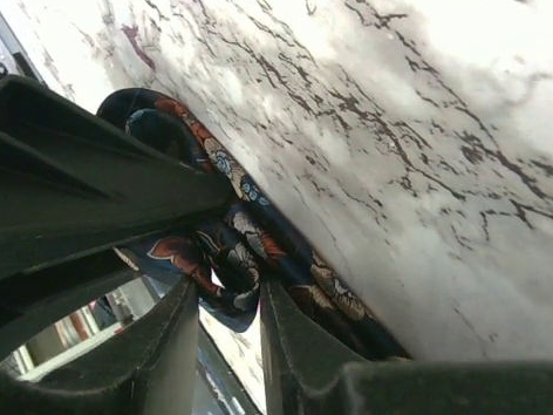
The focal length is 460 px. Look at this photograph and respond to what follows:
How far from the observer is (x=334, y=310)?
4.97 inches

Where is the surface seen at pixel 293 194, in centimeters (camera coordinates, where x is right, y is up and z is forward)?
(0.4, 0.4, 12.7)

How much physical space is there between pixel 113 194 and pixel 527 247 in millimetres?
111

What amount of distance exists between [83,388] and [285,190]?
0.263 feet

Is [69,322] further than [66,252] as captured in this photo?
Yes

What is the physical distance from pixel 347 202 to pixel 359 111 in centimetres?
2.4

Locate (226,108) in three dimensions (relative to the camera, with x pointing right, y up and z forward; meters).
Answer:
(-0.015, 0.029, 0.138)

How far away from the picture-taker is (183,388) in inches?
4.32

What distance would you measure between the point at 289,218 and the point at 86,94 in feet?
0.772

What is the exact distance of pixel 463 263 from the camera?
8.5 cm

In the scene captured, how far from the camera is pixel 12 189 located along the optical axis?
0.432 ft

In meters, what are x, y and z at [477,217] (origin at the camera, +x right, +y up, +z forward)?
(0.033, -0.002, 0.078)

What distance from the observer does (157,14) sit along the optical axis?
0.149m

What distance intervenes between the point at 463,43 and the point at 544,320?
0.149 feet

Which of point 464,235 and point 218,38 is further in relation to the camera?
point 218,38

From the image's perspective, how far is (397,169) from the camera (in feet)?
0.291

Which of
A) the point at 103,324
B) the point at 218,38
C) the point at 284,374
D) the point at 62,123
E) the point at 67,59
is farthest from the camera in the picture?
the point at 103,324

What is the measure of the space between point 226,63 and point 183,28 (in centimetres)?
2.4

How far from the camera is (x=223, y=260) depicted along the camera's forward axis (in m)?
0.143

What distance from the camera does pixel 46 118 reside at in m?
0.147

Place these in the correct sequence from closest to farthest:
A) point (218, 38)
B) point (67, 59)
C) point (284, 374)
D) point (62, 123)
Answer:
point (284, 374) < point (218, 38) < point (62, 123) < point (67, 59)

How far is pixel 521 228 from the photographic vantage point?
7.2 cm
